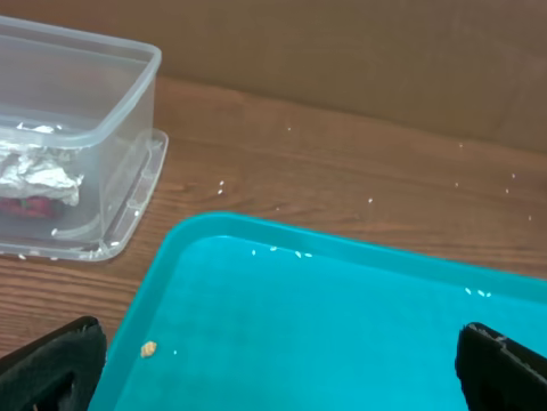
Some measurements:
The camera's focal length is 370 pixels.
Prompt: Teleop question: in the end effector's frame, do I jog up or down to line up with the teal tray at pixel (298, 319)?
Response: Down

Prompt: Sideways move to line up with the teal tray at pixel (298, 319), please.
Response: Right by 11 millimeters

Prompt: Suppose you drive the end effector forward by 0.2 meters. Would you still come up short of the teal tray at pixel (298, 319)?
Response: No

